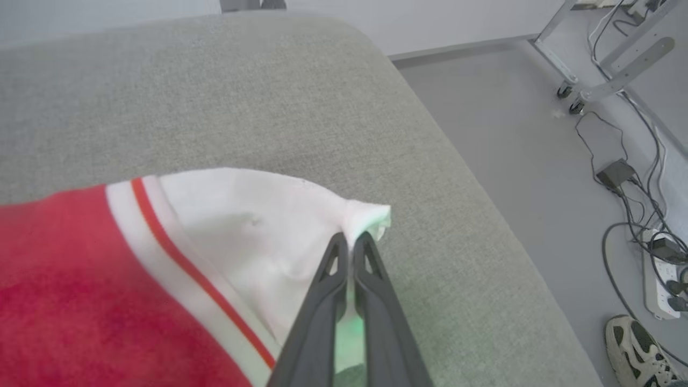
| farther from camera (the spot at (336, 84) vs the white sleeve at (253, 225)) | spot at (336, 84) |
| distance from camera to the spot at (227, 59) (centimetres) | 20.5 |
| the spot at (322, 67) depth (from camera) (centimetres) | 22.2 |
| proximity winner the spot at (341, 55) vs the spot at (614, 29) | spot at (341, 55) |
